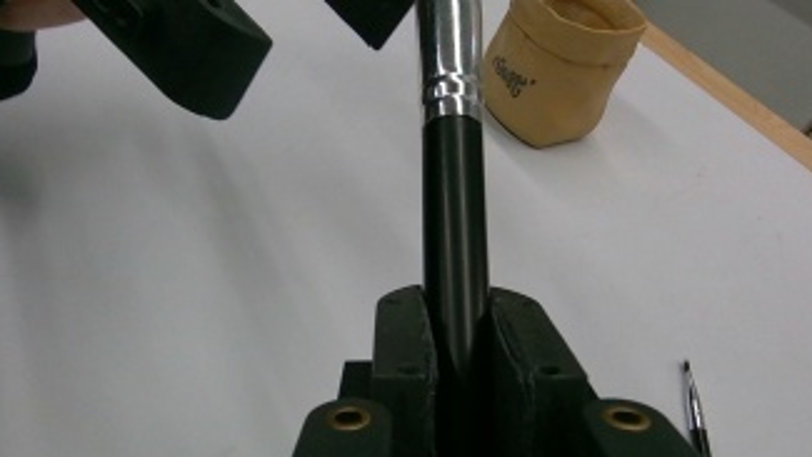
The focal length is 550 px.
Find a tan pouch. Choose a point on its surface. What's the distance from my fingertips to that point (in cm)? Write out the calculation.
Where the fingertips would meet: pixel (449, 331), depth: about 11.2 cm
Tan pouch: pixel (563, 43), depth: about 29.4 cm
Forward = object depth - fingertip depth = 29.4 - 11.2 = 18.2 cm
Right of the fingertips: about 7.7 cm
Down from the fingertips: about -14.6 cm
Straight-line distance = sqrt(forward^2 + right^2 + down^2) = sqrt(18.2^2 + 7.7^2 + (-14.6)^2) = 24.6 cm
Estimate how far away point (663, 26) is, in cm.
138.1
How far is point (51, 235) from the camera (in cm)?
23.6
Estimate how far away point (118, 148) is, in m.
0.277
